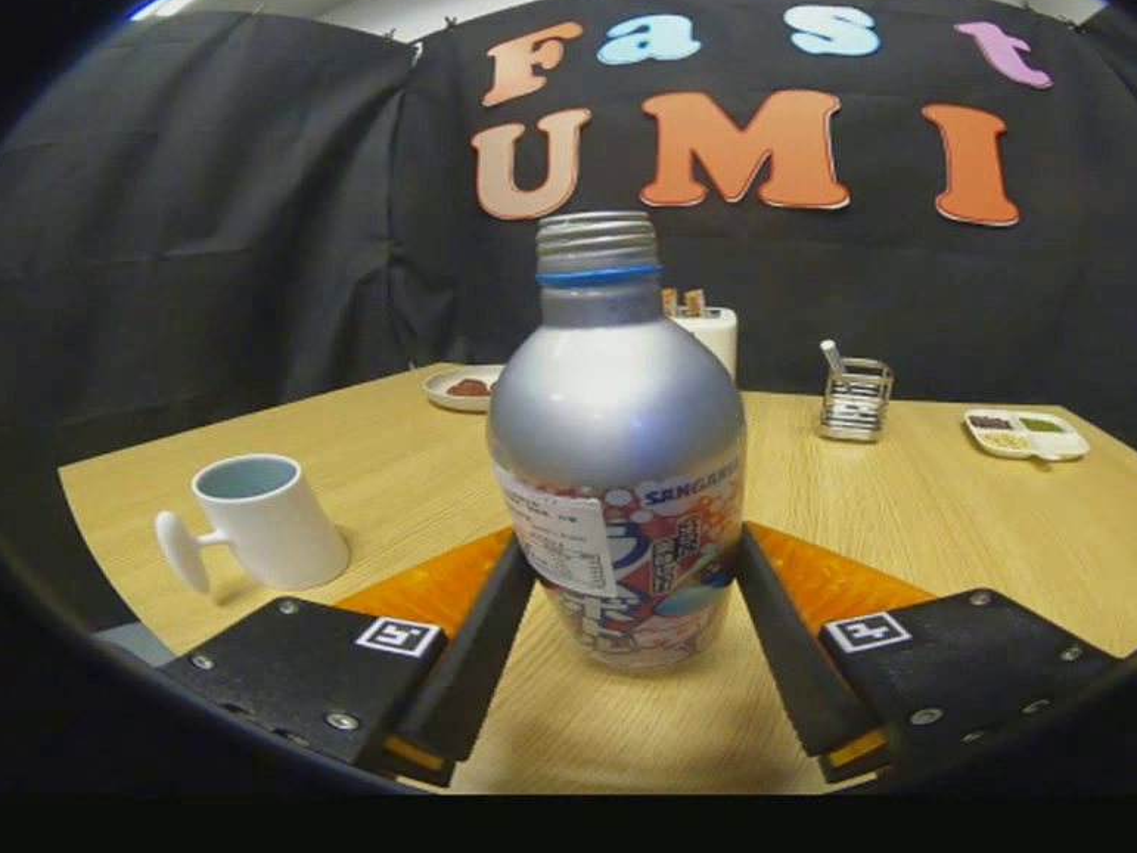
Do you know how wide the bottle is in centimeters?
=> Just about 6.1 centimetres.
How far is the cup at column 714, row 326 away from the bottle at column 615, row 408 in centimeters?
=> Somewhere around 45.2 centimetres.
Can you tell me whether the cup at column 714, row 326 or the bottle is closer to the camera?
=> The bottle is closest.
